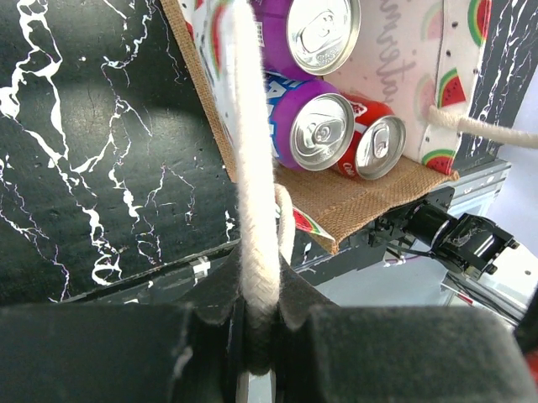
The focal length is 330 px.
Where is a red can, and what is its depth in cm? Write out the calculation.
Pixel: (374, 151)
Opposite edges: (366, 178), (375, 101)
Size in the image = √((375 − 366)² + (178 − 101)²) = 78 px
Real size ≈ 6.0 cm
Distance = focal length × real size / size in the image = 330 × 6.0 / 78 = 25.4 cm
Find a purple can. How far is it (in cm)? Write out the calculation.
Pixel: (311, 117)
Opposite edges: (309, 81), (309, 170)
Size in the image = 170 − 81 = 89 px
Real size ≈ 5.9 cm
Distance = focal length × real size / size in the image = 330 × 5.9 / 89 = 21.9 cm
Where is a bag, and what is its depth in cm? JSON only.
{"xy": [408, 73], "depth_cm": 25.4}
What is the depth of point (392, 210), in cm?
51.9
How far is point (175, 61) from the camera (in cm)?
26.4
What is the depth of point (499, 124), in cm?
58.9
